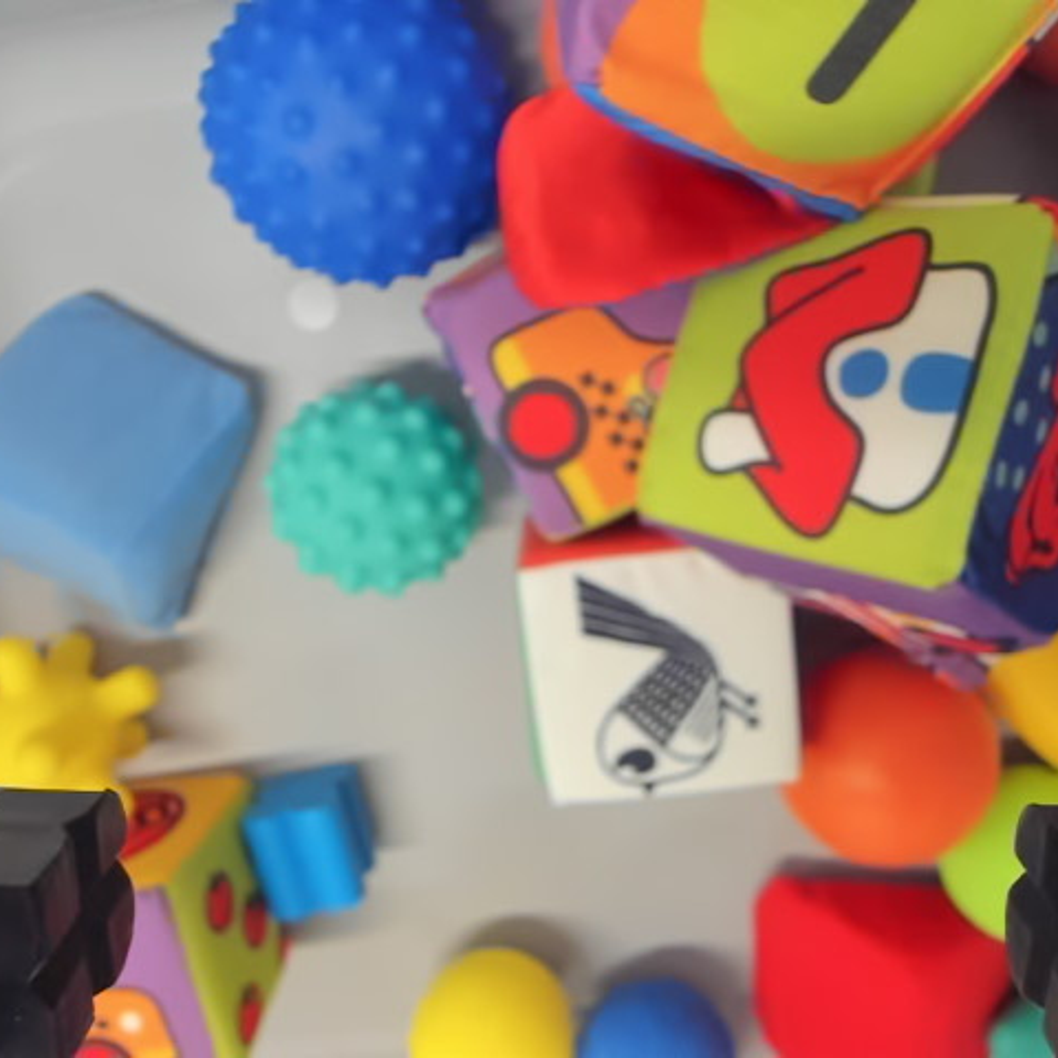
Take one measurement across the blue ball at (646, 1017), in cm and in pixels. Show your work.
Real size ≈ 5.0 cm
Edge pixels: (587, 1017), (721, 1017)
Size in pixels = 721 - 587 = 134 px
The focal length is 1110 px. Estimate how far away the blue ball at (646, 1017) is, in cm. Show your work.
Depth = focal length × real size / size in pixels = 1110 × 5.0 / 134 = 41.4 cm
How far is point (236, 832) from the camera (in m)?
0.397
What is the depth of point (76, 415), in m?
0.355
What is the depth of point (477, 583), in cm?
40.2
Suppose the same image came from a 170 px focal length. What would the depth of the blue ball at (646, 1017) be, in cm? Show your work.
Depth = focal length × real size / size in pixels = 170 × 5.0 / 134 = 6.3 cm
